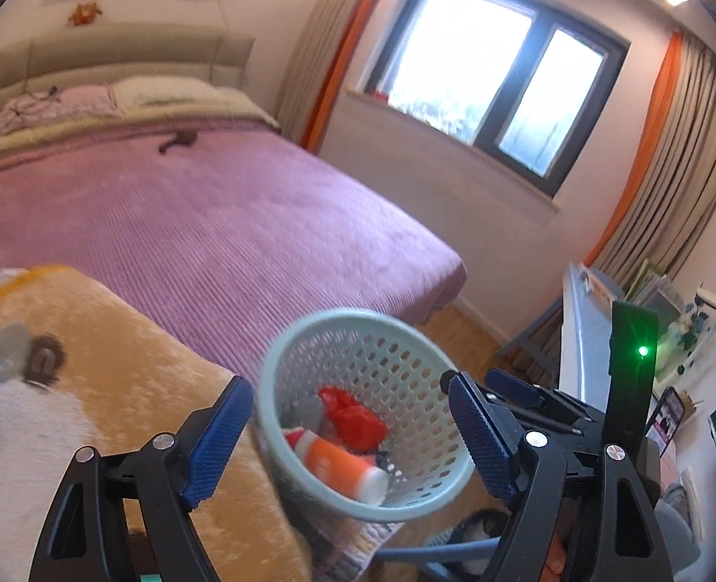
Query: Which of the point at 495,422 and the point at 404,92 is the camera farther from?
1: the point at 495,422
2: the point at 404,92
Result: 2
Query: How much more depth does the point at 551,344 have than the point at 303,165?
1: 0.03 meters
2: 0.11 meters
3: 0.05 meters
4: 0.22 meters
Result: 4
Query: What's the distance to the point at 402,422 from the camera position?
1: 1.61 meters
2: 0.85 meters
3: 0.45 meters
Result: 3
